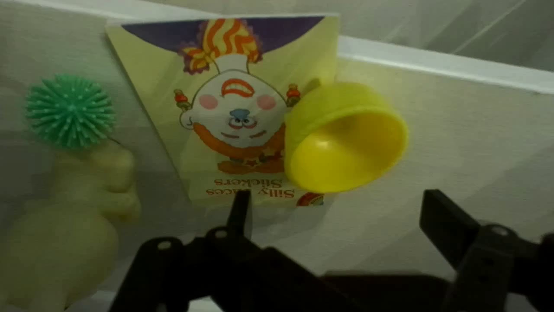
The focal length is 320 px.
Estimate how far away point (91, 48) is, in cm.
15.0
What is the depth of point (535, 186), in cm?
21.9
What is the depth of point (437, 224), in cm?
14.3
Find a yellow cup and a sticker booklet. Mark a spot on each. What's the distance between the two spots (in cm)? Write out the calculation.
Yellow cup: pixel (346, 141), depth ≈ 17.1 cm
Sticker booklet: pixel (233, 108), depth ≈ 17.2 cm
Difference in the image plane ≈ 6.3 cm
Depth difference = 17.2 - 17.1 = 0.1 cm
Total distance = √(difference in the image plane² + depth difference²) = √(6.3² + 0.1²) = 6.3 cm
